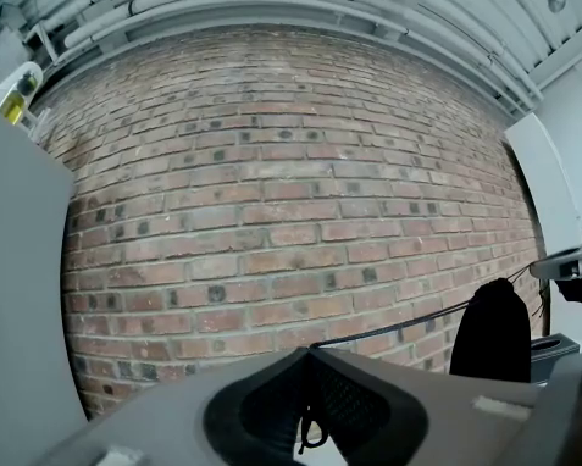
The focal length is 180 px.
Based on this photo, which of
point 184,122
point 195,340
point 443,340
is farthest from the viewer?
point 184,122

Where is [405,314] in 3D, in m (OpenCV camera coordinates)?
(0.301, 0.207, 0.399)

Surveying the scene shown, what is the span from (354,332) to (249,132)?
0.59m

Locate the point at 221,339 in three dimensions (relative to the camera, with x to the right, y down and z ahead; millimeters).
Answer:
(-155, 227, 347)

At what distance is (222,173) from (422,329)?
2.222 ft

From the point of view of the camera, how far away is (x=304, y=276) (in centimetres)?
40.3

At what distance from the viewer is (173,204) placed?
1.376 feet

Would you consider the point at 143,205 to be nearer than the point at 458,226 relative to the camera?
Yes

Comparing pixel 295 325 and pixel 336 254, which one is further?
pixel 336 254

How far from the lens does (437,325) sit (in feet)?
1.30

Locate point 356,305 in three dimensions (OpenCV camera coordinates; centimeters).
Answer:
(15.6, 17.0, 39.5)

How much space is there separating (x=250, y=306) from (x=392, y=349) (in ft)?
1.22

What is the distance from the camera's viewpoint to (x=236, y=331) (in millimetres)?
356

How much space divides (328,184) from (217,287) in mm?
366

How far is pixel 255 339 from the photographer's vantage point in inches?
13.96

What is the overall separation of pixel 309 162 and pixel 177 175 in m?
0.34

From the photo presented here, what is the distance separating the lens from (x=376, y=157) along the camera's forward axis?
520mm

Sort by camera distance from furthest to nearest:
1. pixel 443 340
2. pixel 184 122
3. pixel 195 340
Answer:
pixel 184 122 > pixel 443 340 > pixel 195 340

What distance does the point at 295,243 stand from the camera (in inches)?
16.59

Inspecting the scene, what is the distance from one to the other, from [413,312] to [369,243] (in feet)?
0.75

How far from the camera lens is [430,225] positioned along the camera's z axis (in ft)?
1.58

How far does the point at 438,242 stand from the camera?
1.537ft
